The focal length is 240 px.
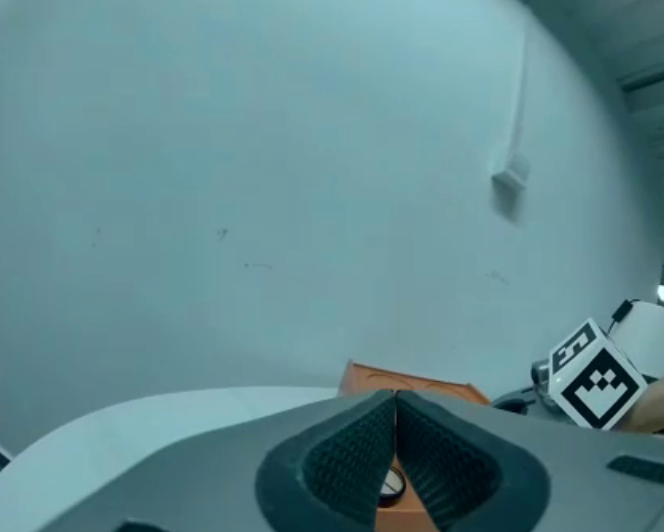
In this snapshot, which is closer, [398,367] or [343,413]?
[343,413]

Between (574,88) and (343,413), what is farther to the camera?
(574,88)

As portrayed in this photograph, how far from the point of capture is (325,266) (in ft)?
1.427

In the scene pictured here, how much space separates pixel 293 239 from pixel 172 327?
10.46 inches

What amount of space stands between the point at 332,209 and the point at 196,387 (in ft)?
1.338

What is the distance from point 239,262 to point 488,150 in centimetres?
59.1

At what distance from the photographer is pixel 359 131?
431mm

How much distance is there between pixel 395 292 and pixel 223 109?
18.63 inches

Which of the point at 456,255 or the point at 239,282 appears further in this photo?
the point at 456,255

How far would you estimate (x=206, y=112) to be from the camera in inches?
15.61

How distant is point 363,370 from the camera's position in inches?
14.74

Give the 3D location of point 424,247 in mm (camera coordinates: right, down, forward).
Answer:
(183, -38, 456)

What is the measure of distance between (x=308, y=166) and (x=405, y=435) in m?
0.426

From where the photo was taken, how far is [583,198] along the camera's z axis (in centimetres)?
52.1

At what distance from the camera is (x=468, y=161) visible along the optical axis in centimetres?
46.0

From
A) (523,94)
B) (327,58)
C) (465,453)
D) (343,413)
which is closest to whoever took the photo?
(465,453)

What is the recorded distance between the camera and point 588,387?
106mm

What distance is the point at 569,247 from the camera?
0.518 meters

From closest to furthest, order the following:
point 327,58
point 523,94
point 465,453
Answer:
point 465,453 < point 327,58 < point 523,94

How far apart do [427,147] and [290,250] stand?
34.8cm

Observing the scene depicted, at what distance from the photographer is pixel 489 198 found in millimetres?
471

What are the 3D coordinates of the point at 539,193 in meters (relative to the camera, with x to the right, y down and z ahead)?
(0.555, -0.209, 0.491)

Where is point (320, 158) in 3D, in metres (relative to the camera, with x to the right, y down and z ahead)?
(-0.025, -0.195, 0.426)
